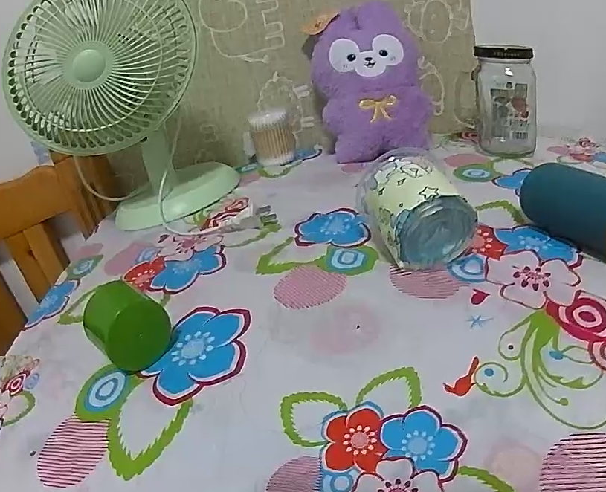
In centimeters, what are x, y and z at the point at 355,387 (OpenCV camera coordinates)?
(2.8, 7.5, 23.5)

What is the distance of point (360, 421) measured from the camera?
21.3 centimetres

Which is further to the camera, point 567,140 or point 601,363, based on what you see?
point 567,140

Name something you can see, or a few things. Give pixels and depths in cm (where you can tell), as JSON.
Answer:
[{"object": "green fan", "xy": [101, 80], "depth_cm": 42.1}, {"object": "glass jar", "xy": [506, 102]}, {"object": "clear printed cup", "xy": [417, 214]}, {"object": "green cup", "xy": [127, 325], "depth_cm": 27.6}, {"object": "purple plush", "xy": [372, 88], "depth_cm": 53.7}]

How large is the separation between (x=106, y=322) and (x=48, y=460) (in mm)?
97

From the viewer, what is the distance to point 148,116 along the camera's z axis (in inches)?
18.67

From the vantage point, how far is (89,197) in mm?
657

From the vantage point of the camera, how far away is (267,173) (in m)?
0.611

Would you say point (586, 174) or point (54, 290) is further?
point (54, 290)

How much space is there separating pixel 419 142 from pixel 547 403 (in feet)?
1.394

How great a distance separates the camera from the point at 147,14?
41.3 cm

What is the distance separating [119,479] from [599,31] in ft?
2.676

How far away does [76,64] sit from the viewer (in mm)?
403

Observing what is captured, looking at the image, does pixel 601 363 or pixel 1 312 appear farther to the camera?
pixel 1 312

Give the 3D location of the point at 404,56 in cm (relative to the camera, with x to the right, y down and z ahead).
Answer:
(12.0, -25.0, 54.4)

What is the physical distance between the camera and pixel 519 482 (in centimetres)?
16.1

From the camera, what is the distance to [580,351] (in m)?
0.221

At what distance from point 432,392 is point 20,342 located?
37.8 centimetres
